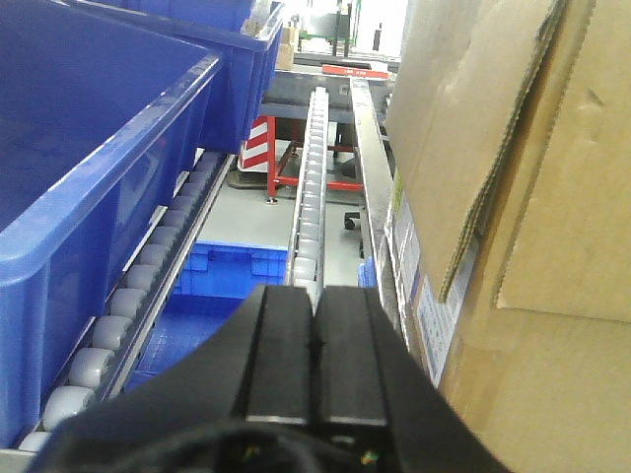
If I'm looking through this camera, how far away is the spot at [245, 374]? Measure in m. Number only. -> 0.078
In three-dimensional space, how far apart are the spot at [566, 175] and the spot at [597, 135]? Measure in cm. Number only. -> 1.7
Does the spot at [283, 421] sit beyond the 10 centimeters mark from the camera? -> No
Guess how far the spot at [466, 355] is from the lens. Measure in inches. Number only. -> 9.2
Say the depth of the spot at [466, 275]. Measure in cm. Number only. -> 23.2
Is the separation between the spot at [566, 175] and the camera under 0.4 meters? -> Yes
